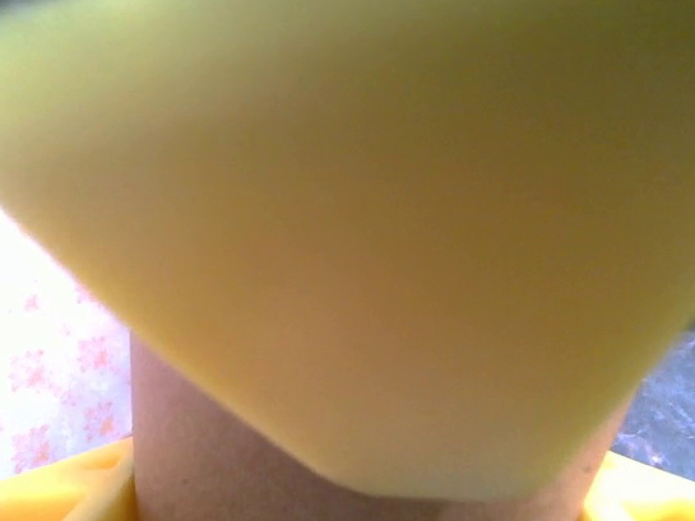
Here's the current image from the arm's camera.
**How far is point (54, 442) to point (66, 513)? [cm] Number only.**
67

**How far is point (46, 376) to point (653, 386)? [cm] Number only.**
68

**How far is point (84, 349) to point (621, 436)? [cm] Number only.**
65

**What's the distance to point (46, 376) from the camera position? [cm] Number only.**
62

**Tell me the distance from the viewpoint to point (653, 386). [cm] Number only.**
43

**Say the depth of point (54, 442). [cm] Number only.**
61

**the depth at point (46, 362)? [cm] Number only.**
63

**Depth estimate for point (621, 436), please. [cm] Number only.**
42

